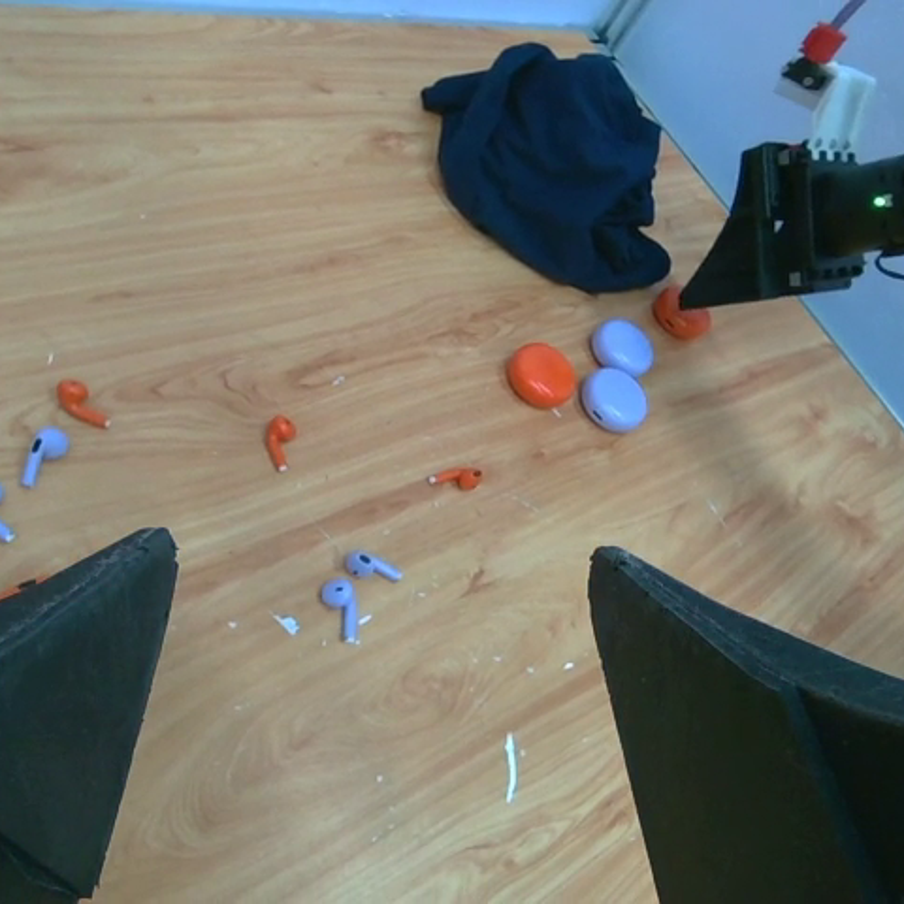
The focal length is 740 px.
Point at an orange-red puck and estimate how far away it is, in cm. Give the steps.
Location: (541, 375)
Opposite edges: (516, 351), (565, 400)
Span in pixels = √((565 - 516)² + (400 - 351)²) = 69 px
True span ≈ 4.8 cm
Depth = focal length · true span / span in pixels = 740 · 4.8 / 69 = 51.5 cm
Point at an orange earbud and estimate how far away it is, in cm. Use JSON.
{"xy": [72, 394], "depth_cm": 37.8}
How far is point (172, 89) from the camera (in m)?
0.533
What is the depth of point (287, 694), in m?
0.356
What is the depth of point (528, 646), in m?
0.419
